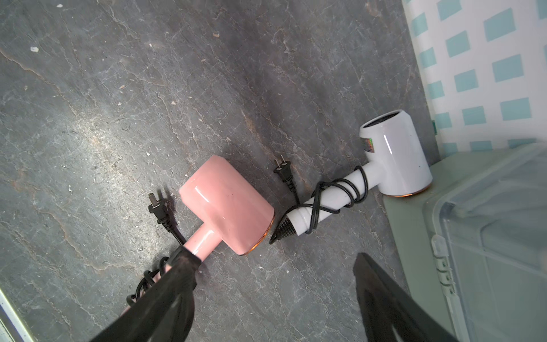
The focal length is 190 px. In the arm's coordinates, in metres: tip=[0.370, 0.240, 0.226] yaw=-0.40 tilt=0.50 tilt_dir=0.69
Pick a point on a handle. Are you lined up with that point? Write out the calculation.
Handle: pixel (206, 239)
Going straight down, the gripper lands at: (241, 207)
Error right in the image ~ -0.043 m
Error up in the image ~ -0.043 m
Image right, in the arm's axes = (cos(yaw), sin(yaw)) = (cos(-0.40), sin(-0.40)) = (0.921, -0.389)
Image up, in the arm's axes = (-sin(yaw), cos(yaw)) = (0.389, 0.921)
Move = error right * image right + error up * image up = -0.043 * (0.921, -0.389) + (-0.043) * (0.389, 0.921) = (-0.056, -0.023) m
Target = tip + move = (0.370, 0.240) + (-0.056, -0.023) = (0.314, 0.217) m
Length of the move = sqrt((-0.056)**2 + (-0.023)**2) = 0.061 m
Lined up (within 0.02 m)? 0.061 >= 0.02, so no
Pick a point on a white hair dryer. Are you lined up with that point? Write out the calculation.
White hair dryer: pixel (396, 169)
Going straight down, the gripper lands at: (241, 207)
Error right in the image ~ 0.229 m
Error up in the image ~ 0.044 m
Image right, in the arm's axes = (cos(yaw), sin(yaw)) = (cos(-0.40), sin(-0.40)) = (0.921, -0.389)
Image up, in the arm's axes = (-sin(yaw), cos(yaw)) = (0.389, 0.921)
Move = error right * image right + error up * image up = 0.229 * (0.921, -0.389) + 0.044 * (0.389, 0.921) = (0.228, -0.049) m
Target = tip + move = (0.370, 0.240) + (0.228, -0.049) = (0.598, 0.191) m
Length of the move = sqrt(0.228**2 + (-0.049)**2) = 0.233 m
Lined up (within 0.02 m)? 0.233 >= 0.02, so no
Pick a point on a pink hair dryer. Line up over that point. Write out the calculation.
Pink hair dryer: pixel (221, 197)
Going straight down, the gripper lands at: (241, 207)
Error right in the image ~ -0.023 m
Error up in the image ~ 0.012 m
Image right, in the arm's axes = (cos(yaw), sin(yaw)) = (cos(-0.40), sin(-0.40)) = (0.921, -0.389)
Image up, in the arm's axes = (-sin(yaw), cos(yaw)) = (0.389, 0.921)
Move = error right * image right + error up * image up = -0.023 * (0.921, -0.389) + 0.012 * (0.389, 0.921) = (-0.017, 0.020) m
Target = tip + move = (0.370, 0.240) + (-0.017, 0.020) = (0.353, 0.260) m
Length of the move = sqrt((-0.017)**2 + 0.020**2) = 0.026 m
Already lined up (within 0.02 m)? 0.026 >= 0.02, so no
